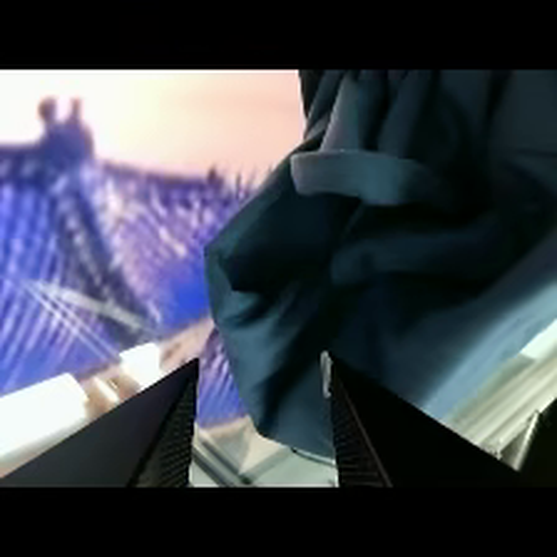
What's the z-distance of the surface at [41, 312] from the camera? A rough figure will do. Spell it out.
twenty-one centimetres
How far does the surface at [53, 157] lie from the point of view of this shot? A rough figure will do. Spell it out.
nineteen centimetres
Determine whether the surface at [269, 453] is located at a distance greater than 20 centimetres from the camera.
yes
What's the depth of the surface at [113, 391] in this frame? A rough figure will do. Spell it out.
twenty-four centimetres
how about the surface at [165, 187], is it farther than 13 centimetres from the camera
yes
